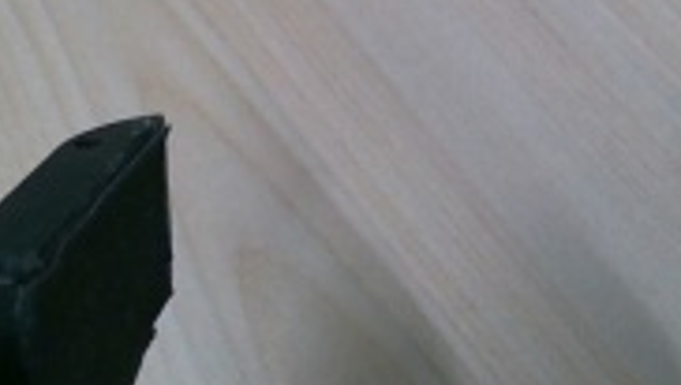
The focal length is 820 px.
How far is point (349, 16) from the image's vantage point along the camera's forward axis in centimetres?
15.4

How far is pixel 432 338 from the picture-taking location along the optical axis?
0.130m

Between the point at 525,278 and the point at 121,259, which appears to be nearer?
the point at 121,259

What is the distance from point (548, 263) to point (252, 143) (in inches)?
2.19

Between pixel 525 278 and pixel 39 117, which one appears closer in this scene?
pixel 525 278

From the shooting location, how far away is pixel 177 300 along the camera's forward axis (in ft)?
0.456

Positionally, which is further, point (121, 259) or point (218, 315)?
point (218, 315)

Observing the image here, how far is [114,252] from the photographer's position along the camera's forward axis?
3.16 inches

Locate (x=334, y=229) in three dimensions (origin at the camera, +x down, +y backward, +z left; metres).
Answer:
(0.006, -0.139, 0.001)

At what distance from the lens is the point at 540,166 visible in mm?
137

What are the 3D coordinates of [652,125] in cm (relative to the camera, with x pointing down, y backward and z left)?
(-1.2, -13.6, -5.3)

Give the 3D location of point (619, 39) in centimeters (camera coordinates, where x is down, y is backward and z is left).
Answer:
(-2.8, -14.3, -5.1)

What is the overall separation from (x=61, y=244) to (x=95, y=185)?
1.0 centimetres

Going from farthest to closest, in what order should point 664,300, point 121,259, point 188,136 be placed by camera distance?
point 188,136 > point 664,300 > point 121,259

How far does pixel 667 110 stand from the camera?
137 millimetres

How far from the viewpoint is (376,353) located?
0.130 m

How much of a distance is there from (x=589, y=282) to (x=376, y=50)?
0.056 metres

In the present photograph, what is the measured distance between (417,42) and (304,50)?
2.1cm

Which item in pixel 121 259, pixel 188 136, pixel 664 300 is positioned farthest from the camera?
pixel 188 136

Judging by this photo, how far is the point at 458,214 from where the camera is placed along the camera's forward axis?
0.447 feet

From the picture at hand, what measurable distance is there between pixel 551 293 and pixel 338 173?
0.134 ft

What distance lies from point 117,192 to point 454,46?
0.085 m

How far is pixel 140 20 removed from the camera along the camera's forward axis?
0.532 feet
